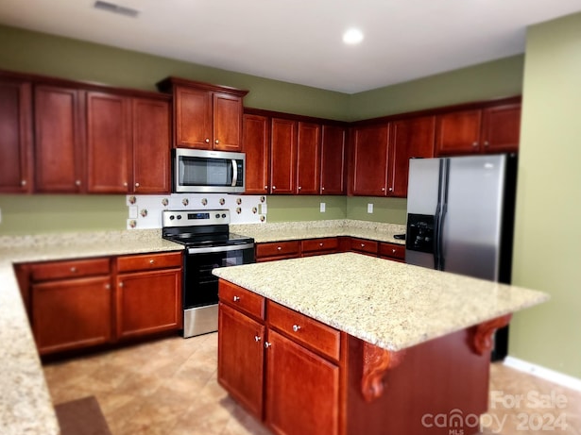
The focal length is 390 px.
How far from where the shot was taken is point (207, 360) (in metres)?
2.63

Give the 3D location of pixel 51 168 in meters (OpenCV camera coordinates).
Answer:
(-1.38, -0.28, 2.26)

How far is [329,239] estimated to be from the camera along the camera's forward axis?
374cm

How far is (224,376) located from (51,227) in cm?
141

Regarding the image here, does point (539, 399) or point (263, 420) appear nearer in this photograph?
point (263, 420)

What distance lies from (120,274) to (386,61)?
2486mm

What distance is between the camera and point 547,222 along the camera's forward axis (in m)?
2.22

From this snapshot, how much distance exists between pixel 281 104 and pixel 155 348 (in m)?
2.44

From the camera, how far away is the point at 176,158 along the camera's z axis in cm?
292

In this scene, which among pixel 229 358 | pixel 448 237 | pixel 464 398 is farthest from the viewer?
pixel 448 237

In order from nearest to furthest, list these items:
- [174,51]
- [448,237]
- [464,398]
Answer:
1. [464,398]
2. [448,237]
3. [174,51]

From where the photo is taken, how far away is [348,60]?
314 centimetres

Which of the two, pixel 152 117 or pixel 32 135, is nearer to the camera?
pixel 32 135

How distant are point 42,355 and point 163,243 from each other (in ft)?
3.34

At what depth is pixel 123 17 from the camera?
2364 mm

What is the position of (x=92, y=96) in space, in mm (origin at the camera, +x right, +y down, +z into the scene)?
(-1232, -750, 2437)

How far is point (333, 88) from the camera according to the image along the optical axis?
3.91 metres

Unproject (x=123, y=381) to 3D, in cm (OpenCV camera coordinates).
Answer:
(-100, 98, 234)

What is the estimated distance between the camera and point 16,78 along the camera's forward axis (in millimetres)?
2133

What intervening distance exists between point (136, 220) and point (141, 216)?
5 cm

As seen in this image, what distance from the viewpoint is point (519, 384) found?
2239 millimetres

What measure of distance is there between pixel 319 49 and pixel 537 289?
7.09 feet

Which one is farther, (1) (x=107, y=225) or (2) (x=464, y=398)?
(1) (x=107, y=225)
